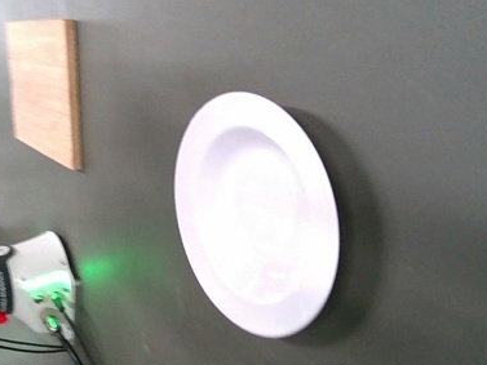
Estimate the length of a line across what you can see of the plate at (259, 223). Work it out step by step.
Actual size: about 21.4 cm
Opposite edges: (226, 93), (287, 336)
Apparent size = sqrt((287 - 226)^2 + (336 - 93)^2) = 251 px
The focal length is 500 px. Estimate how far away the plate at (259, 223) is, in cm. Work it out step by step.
Depth = focal length * actual size / apparent size = 500 * 21.4 / 251 = 42.6 cm
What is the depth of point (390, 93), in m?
0.342
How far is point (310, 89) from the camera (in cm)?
40.0
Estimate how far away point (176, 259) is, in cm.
62.4
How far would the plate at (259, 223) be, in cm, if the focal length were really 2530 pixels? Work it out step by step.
Depth = focal length * actual size / apparent size = 2530 * 21.4 / 251 = 215.7 cm
